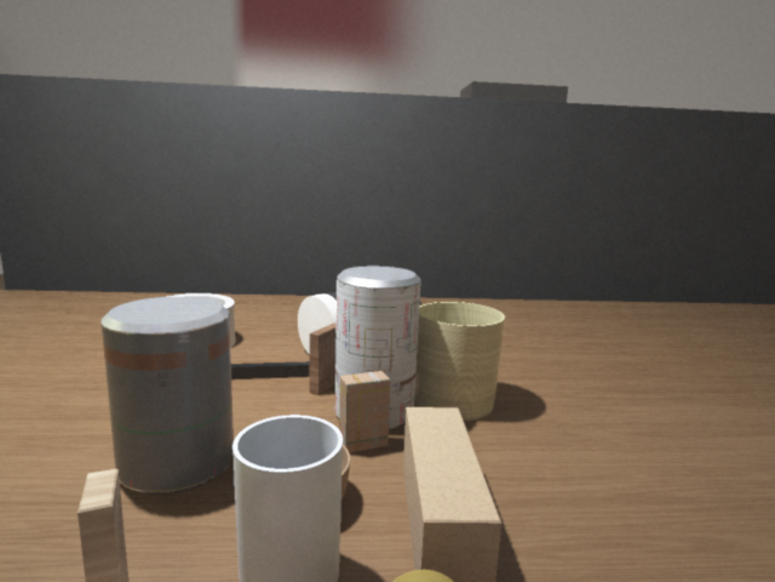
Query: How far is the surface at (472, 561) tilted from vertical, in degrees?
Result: 0
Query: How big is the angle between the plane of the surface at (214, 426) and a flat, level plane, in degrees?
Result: 90
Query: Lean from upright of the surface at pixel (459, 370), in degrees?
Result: 1
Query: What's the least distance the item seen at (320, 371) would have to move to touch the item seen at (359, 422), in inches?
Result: 3.3
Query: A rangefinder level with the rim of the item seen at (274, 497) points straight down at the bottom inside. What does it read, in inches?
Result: 2.8
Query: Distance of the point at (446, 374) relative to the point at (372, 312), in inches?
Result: 3.5
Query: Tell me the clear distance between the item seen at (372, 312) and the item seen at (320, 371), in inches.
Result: 1.1
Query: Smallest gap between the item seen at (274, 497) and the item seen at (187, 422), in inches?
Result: 2.7
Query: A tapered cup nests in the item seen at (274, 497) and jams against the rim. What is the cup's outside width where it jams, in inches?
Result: 1.9
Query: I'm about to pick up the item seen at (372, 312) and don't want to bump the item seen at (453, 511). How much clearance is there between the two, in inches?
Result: 1.9
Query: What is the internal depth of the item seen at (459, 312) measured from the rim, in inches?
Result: 3.1
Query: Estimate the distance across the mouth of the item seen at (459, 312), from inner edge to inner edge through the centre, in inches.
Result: 2.9
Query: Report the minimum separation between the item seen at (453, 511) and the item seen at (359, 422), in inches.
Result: 1.2
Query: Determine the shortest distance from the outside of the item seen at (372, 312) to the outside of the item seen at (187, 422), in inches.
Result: 3.4
